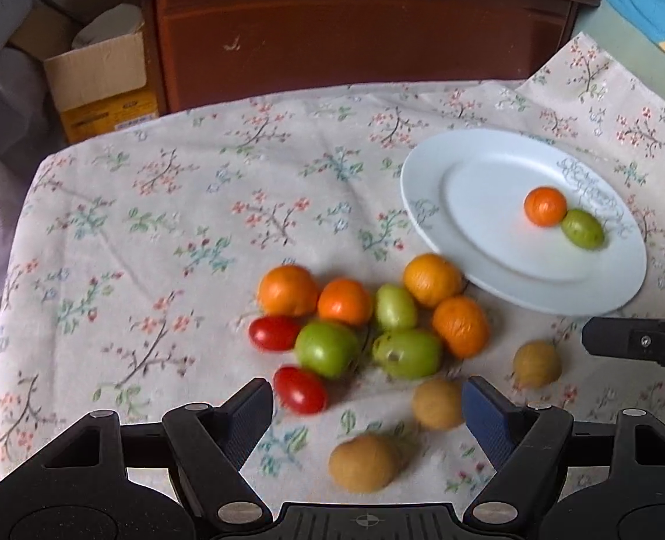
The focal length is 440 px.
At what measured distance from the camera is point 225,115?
37.5cm

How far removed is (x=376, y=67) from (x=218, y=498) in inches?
16.33

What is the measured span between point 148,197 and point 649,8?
51.1 cm

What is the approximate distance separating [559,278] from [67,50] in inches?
26.39

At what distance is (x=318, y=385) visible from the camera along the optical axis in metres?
0.203

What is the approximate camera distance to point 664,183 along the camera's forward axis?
0.338 meters

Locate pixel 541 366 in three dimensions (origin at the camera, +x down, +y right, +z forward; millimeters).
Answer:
(51, 109, 207)

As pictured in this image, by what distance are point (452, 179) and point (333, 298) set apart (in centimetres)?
16.1

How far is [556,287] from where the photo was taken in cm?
25.8

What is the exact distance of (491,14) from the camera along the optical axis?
371 mm

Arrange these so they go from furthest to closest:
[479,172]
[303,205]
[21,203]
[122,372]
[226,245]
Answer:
[21,203]
[479,172]
[303,205]
[226,245]
[122,372]

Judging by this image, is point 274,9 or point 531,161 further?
point 531,161

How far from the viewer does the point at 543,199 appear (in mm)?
287

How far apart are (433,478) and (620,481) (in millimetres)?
143

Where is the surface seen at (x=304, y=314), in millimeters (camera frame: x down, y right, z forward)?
(25, -15, 238)

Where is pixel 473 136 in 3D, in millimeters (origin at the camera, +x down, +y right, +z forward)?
(-121, 124, 361)

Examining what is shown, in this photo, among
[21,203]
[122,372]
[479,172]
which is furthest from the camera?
[21,203]

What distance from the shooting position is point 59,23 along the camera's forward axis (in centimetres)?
49.7

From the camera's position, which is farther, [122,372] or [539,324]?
[539,324]

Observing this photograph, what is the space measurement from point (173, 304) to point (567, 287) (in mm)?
251

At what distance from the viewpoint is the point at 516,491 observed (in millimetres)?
62

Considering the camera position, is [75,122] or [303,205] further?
[75,122]

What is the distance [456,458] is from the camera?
0.193m
